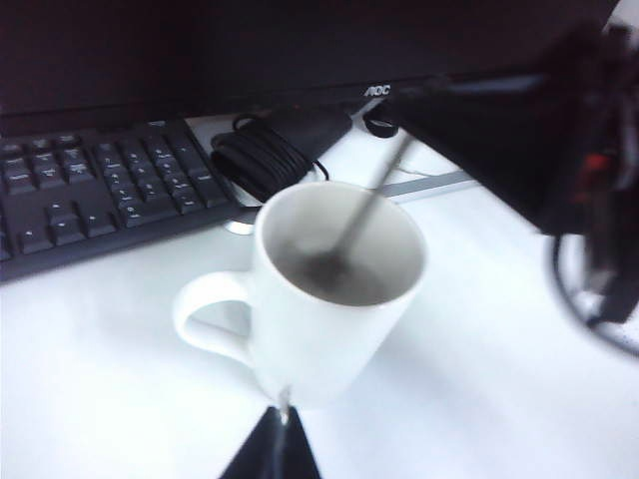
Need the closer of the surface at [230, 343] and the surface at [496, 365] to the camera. surface at [230, 343]
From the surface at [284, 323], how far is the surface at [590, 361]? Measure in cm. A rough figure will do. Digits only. 27
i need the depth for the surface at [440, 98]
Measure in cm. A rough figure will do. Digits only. 19
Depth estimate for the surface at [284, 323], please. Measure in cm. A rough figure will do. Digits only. 21
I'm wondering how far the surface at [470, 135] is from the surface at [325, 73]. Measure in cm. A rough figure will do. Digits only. 19
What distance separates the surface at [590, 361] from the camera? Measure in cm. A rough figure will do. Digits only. 35
